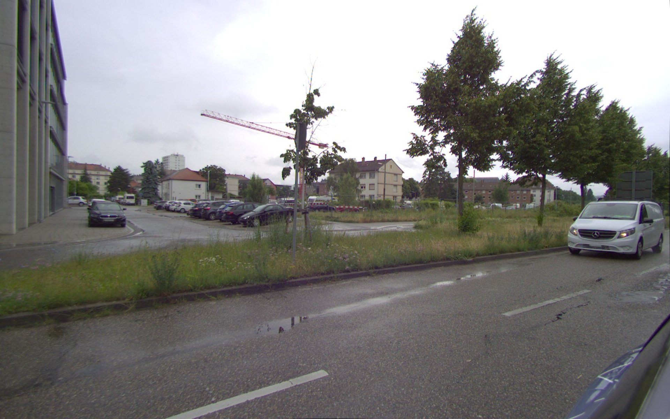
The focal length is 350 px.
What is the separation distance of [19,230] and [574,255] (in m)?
24.4

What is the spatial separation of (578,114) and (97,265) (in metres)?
26.1

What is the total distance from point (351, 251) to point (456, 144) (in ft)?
40.2

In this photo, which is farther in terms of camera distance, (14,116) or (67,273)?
(14,116)

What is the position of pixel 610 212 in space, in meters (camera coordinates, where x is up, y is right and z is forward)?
(-0.25, 10.43, 12.90)

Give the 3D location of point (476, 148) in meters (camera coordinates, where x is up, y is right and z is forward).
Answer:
(2.62, 7.01, 16.68)

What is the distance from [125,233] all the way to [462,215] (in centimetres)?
1644

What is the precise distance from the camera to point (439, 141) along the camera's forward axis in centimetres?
1658

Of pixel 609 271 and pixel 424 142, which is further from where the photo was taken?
pixel 424 142

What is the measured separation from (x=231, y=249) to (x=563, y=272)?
780 centimetres

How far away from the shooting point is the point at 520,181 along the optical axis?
2435cm

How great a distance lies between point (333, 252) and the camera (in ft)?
28.5

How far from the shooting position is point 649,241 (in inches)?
445

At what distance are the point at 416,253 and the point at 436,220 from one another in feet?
43.0

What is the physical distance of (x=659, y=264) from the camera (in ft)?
31.3

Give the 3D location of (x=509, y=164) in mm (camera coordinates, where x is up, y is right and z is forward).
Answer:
(2800, 12568, 24372)

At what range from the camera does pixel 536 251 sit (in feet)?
38.4

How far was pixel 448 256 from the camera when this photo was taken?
9.24 metres

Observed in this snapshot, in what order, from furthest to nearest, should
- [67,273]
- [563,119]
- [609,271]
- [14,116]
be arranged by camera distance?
[563,119], [14,116], [609,271], [67,273]

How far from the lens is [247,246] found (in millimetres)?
8264

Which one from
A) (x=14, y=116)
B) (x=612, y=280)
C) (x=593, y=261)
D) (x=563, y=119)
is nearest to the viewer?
(x=612, y=280)

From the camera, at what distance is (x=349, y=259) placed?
7.66 metres

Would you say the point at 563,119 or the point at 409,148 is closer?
the point at 409,148
